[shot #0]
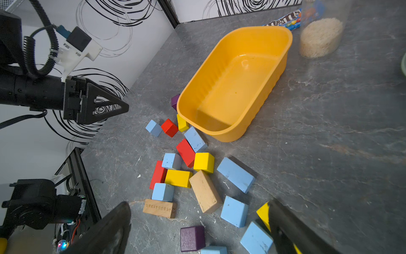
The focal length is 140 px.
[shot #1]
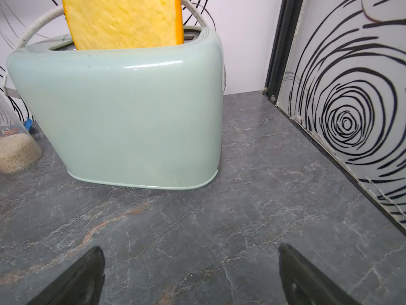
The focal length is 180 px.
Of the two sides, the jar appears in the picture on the left.
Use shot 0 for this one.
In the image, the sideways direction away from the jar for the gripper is left.
